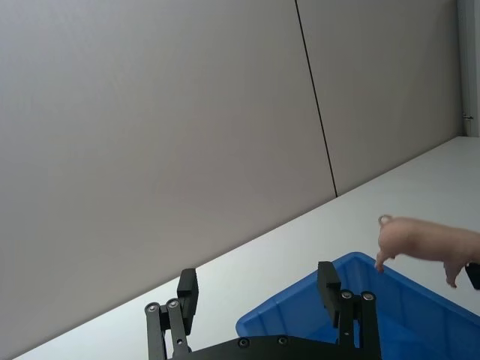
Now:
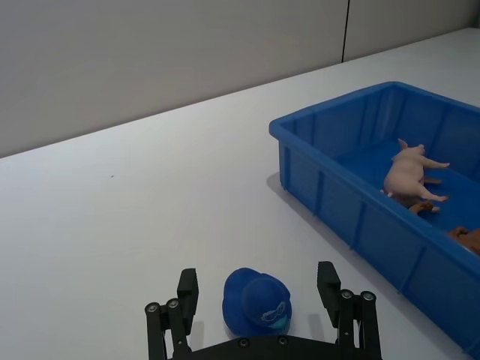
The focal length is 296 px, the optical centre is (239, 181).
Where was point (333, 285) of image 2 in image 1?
on the gripper
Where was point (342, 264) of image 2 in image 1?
out of view
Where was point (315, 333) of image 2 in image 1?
out of view
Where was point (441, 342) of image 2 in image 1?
out of view
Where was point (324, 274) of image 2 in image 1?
on the gripper
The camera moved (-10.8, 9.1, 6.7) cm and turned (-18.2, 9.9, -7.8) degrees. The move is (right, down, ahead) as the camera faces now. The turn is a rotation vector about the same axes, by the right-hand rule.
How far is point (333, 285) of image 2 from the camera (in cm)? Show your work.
Same point in image 1: it moves with the camera, so can't triangulate
Depth ≈ 17.0 cm
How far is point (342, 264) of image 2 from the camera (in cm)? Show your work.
Same point in image 1: out of view, so can't triangulate
Depth ≈ 23.0 cm
